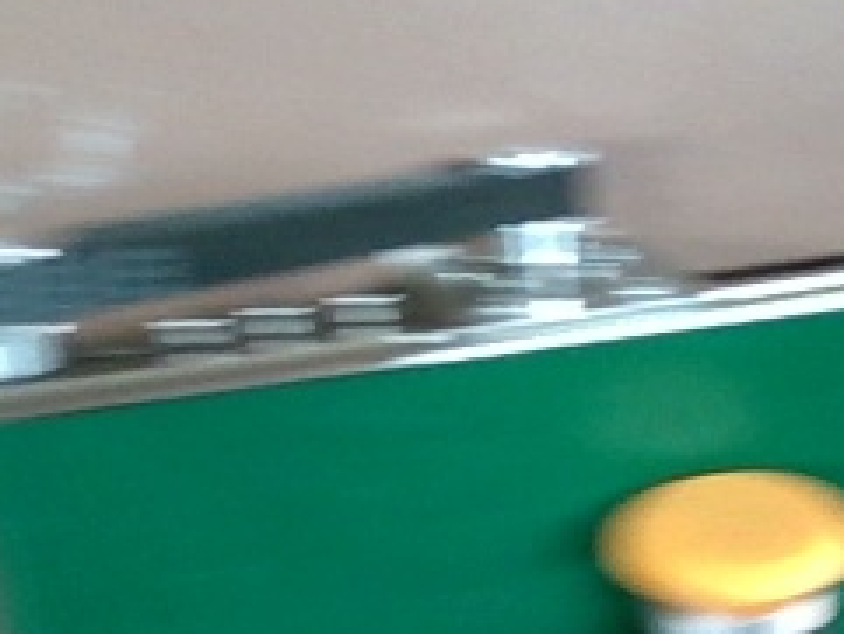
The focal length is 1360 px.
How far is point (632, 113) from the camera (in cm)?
29.5
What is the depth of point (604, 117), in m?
0.294
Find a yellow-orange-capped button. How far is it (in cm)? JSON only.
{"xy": [726, 541], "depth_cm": 23.8}
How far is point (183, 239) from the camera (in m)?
0.232
